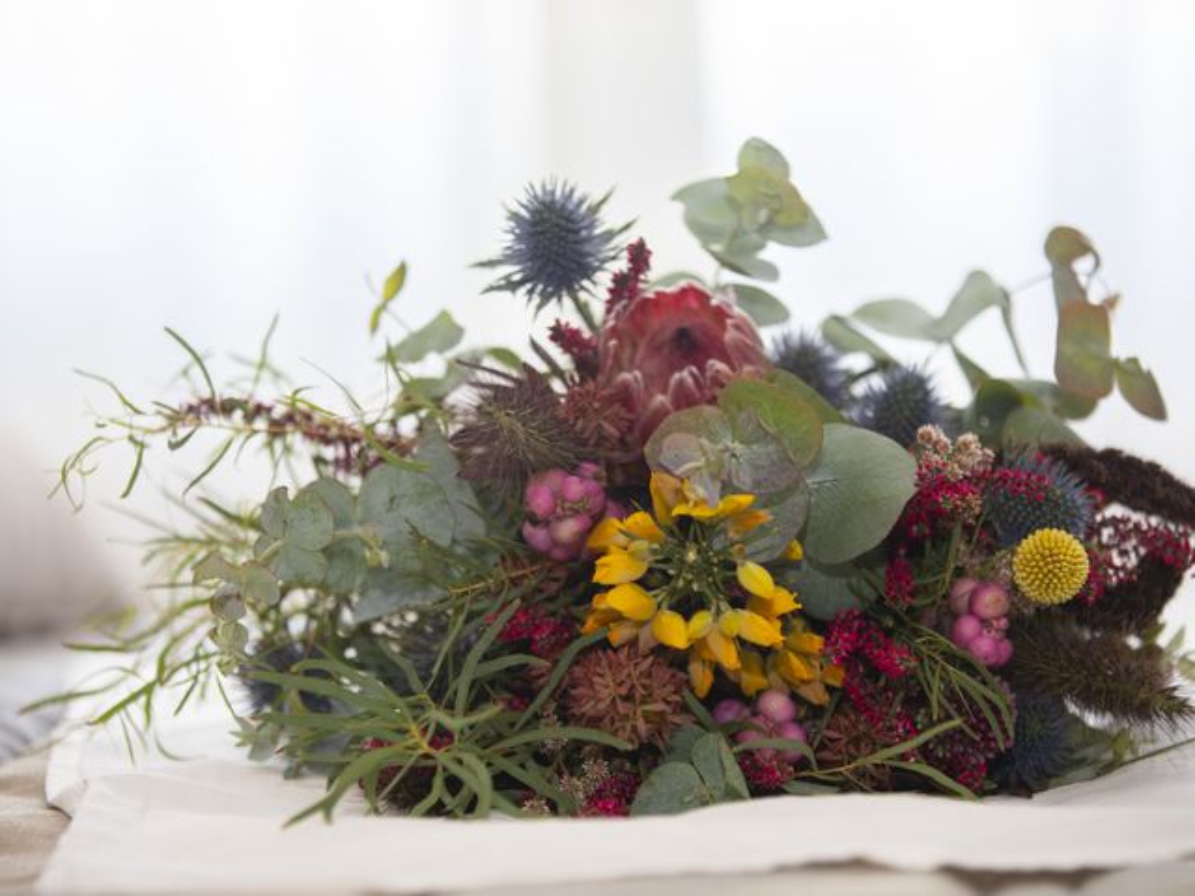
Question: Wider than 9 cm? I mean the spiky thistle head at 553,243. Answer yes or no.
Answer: no

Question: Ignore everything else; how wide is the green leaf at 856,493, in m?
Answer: 0.049 m

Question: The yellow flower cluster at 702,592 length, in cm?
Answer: 9.6 cm

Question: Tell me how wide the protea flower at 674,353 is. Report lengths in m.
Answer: 0.059 m

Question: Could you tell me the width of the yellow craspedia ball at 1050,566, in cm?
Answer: 2.7 cm

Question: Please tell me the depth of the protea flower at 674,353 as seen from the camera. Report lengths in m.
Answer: 0.675 m

